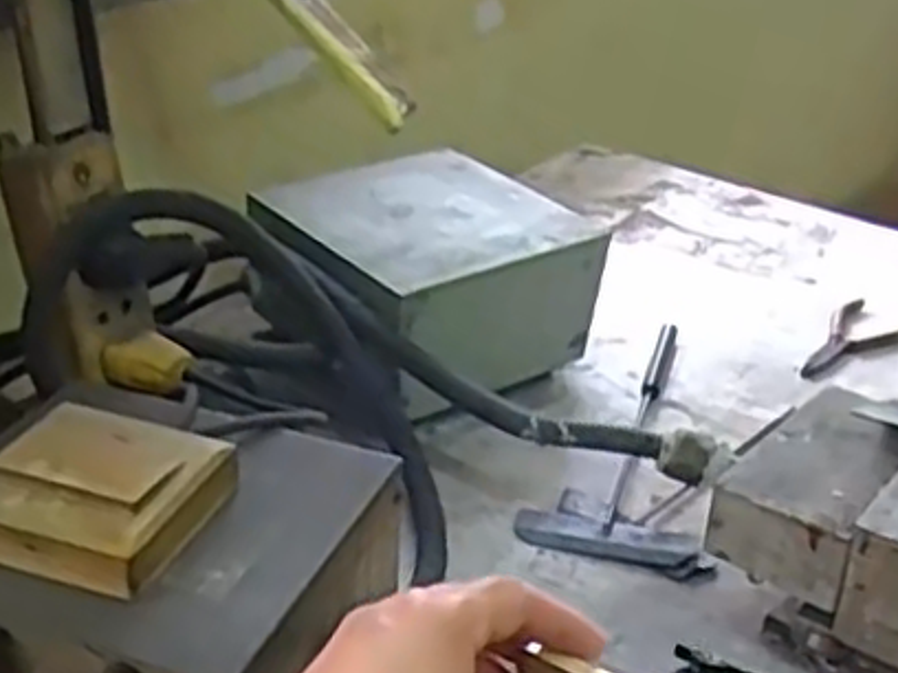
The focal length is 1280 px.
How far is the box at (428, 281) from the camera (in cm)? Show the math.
Opposite edges: (250, 192), (581, 357)
Real size ≈ 23.8 cm
Apparent size = √((581 - 250)² + (357 - 192)²) = 370 px
Depth = focal length × real size / apparent size = 1280 × 23.8 / 370 = 82.3 cm
